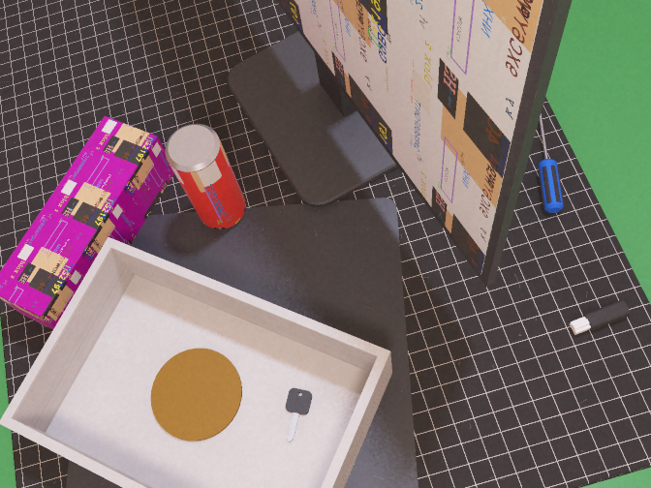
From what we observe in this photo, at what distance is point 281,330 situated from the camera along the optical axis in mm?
742

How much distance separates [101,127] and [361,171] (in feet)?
0.928

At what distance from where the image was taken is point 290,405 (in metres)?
0.728

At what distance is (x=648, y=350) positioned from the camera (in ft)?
2.375

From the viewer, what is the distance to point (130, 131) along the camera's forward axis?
79.6 cm

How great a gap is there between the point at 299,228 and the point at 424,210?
13.3 centimetres

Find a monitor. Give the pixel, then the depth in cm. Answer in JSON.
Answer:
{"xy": [415, 98], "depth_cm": 57.3}

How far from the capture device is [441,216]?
2.200ft

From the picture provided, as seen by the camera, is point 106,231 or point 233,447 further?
point 106,231

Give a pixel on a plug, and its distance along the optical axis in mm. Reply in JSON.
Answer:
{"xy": [601, 317], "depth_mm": 728}

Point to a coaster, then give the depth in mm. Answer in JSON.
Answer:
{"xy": [196, 394], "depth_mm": 741}

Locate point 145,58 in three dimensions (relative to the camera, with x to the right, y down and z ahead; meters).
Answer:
(-0.221, -0.229, 0.929)

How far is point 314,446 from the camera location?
0.714m

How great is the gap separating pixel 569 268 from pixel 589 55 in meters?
1.051

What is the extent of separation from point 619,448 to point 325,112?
0.453 metres

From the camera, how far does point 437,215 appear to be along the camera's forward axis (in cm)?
68.2

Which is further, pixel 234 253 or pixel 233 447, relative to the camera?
pixel 234 253

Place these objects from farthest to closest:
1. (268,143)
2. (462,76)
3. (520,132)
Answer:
(268,143) → (462,76) → (520,132)

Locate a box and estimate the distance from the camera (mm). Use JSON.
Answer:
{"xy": [84, 219], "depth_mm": 758}

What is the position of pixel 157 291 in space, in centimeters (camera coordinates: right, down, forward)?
(-17.7, 5.1, 79.5)

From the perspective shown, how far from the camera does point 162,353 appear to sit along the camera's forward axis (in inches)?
30.16
